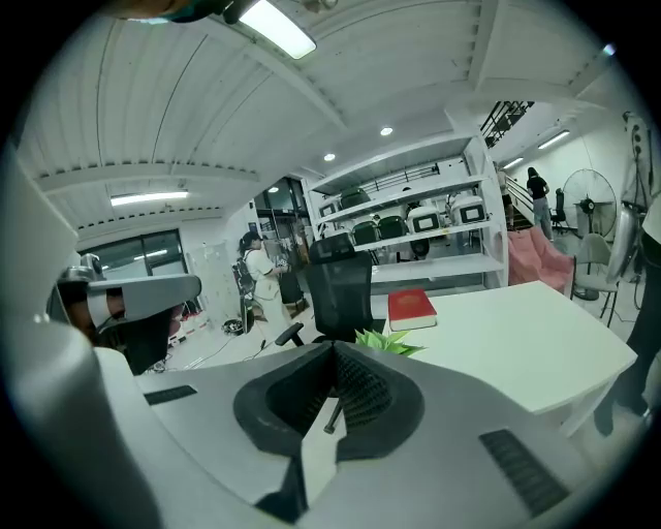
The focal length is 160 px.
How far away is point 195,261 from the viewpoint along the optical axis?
9.016 ft

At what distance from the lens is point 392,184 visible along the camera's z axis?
20.623 feet

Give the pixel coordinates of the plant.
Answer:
[387,340]

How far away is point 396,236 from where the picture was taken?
1659mm

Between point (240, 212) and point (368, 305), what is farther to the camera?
point (240, 212)

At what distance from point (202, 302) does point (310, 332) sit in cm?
262.4

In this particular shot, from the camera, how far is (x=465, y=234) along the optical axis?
3484mm

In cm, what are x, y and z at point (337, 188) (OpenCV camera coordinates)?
(7.0, -106.5, 198.5)

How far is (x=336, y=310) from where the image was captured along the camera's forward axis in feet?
3.530

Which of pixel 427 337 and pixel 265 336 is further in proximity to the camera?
pixel 265 336

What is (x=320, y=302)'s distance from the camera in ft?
3.706

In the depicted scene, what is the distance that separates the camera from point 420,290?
0.701 m

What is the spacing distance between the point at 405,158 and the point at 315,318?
1.817 meters

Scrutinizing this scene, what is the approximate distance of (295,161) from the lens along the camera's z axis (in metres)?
2.359

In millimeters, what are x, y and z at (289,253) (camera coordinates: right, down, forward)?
(-1608, -493, 5762)

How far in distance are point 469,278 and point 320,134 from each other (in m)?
3.053

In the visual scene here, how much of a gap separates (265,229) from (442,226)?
204.19 inches

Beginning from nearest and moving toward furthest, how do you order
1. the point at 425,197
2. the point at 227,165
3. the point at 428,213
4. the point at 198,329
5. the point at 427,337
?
the point at 427,337 < the point at 428,213 < the point at 425,197 < the point at 227,165 < the point at 198,329
